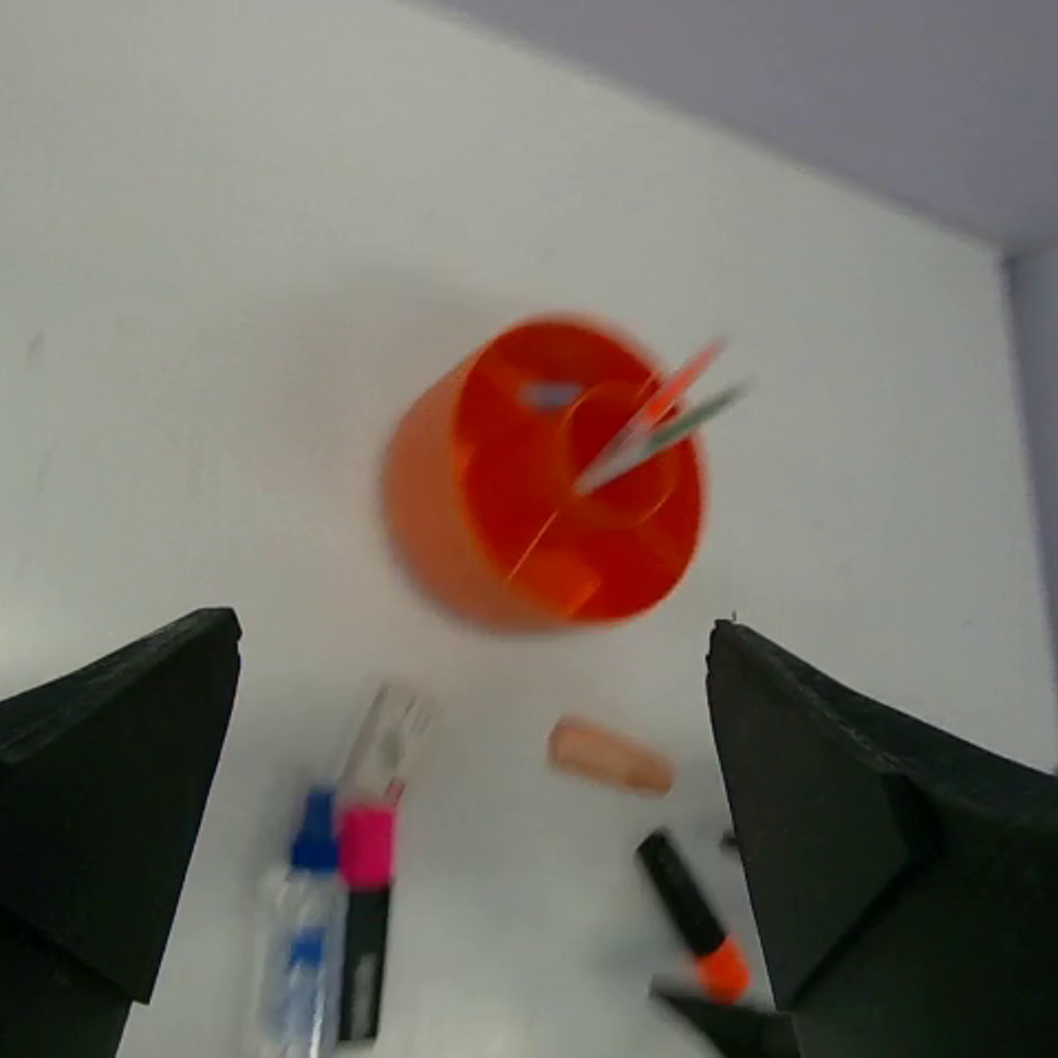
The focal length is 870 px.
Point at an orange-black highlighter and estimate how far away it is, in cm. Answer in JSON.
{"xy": [726, 975], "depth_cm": 49.8}
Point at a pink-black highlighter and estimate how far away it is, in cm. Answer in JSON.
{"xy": [366, 825], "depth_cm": 40.8}
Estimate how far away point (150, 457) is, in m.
0.401
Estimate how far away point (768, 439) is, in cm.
61.8
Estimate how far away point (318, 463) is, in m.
0.442
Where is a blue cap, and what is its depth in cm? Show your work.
Pixel: (314, 847)
Edges: (314, 787), (314, 871)
Apparent size = 871 - 787 = 84 px
Real size: about 3.6 cm
Depth = focal length * real size / apparent size = 870 * 3.6 / 84 = 37.3 cm
